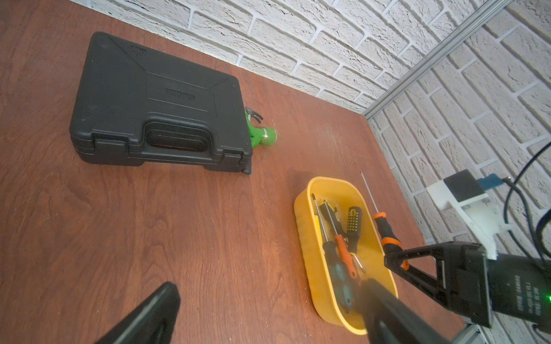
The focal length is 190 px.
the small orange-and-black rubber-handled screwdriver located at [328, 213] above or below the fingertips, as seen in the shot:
above
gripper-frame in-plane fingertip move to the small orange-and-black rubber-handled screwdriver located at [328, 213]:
right 12.3 cm, down 16.5 cm
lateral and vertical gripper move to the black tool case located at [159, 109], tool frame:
left 16.0 cm, up 4.5 cm
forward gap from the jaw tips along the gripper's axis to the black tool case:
22.7 cm
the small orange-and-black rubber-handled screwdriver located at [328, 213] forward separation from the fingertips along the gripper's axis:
27.8 cm
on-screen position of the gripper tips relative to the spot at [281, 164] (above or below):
below
